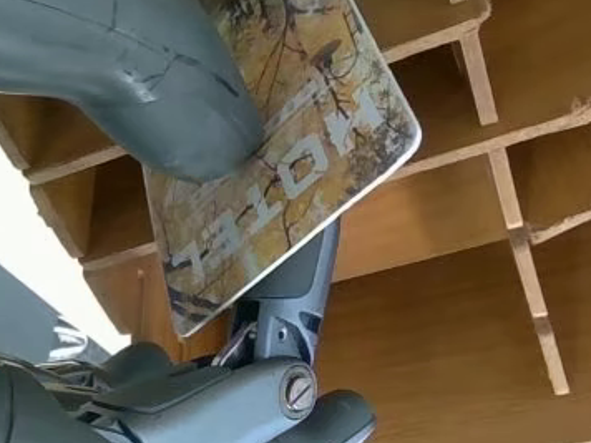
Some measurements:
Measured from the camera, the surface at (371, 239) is 24.5 cm away.
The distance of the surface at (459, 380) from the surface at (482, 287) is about 3.2 cm.
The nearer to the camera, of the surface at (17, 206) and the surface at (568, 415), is the surface at (568, 415).
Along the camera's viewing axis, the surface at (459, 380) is 22.7 cm out.
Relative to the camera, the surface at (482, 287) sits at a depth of 24.2 cm.
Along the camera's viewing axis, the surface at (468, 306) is 24.0 cm out.
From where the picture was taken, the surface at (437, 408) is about 22.4 cm away.
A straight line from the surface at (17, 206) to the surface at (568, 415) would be 23.9 cm long.
